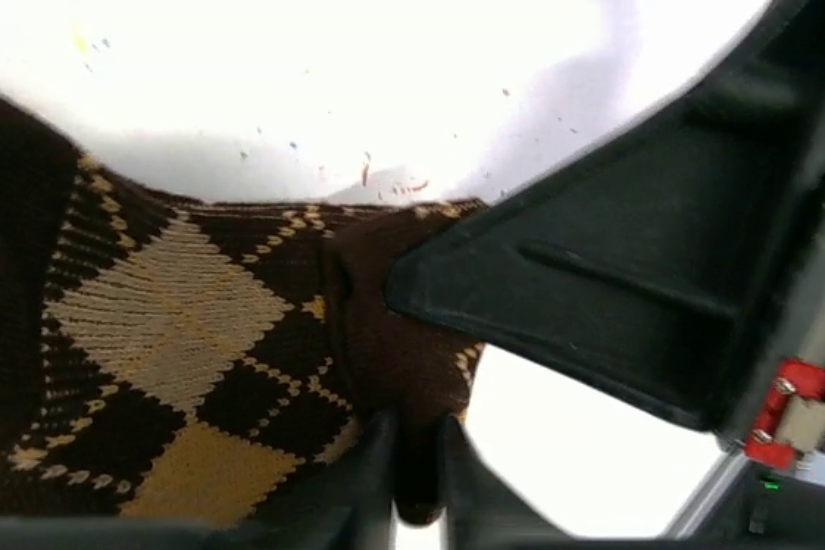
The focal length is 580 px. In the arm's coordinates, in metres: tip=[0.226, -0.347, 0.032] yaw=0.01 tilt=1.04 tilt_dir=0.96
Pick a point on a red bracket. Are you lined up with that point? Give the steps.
Red bracket: pixel (783, 397)
Going straight down, the gripper lands at: (420, 425)
Error right in the picture ≈ 0.010 m
Error up in the picture ≈ 0.017 m
Picture right, in the arm's axes = (cos(yaw), sin(yaw)) = (cos(0.01), sin(0.01)) = (1.000, 0.010)
Picture up, in the arm's axes = (-sin(yaw), cos(yaw)) = (-0.010, 1.000)
Move = error right × picture right + error up × picture up = 0.010 × (1.000, 0.010) + 0.017 × (-0.010, 1.000) = (0.010, 0.017) m
New position = tip + move = (0.226, -0.347) + (0.010, 0.017) = (0.236, -0.330) m
Distance to move = √(0.010² + 0.017²) = 0.01972 m
Lined up (within 0.02 m)? 0.01972 < 0.02, so yes
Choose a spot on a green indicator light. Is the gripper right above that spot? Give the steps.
Green indicator light: pixel (769, 484)
Going straight down, the gripper lands at: (420, 425)
Error right in the picture ≈ 0.308 m
Error up in the picture ≈ -0.085 m
Picture right, in the arm's axes = (cos(yaw), sin(yaw)) = (cos(0.01), sin(0.01)) = (1.000, 0.010)
Picture up, in the arm's axes = (-sin(yaw), cos(yaw)) = (-0.010, 1.000)
Move = error right × picture right + error up × picture up = 0.308 × (1.000, 0.010) + (-0.085) × (-0.010, 1.000) = (0.309, -0.082) m
New position = tip + move = (0.226, -0.347) + (0.309, -0.082) = (0.535, -0.429) m
Distance to move = √(0.309² + (-0.082)²) = 0.320 m
Lined up (within 0.02 m)? 0.320 ≥ 0.02, so no
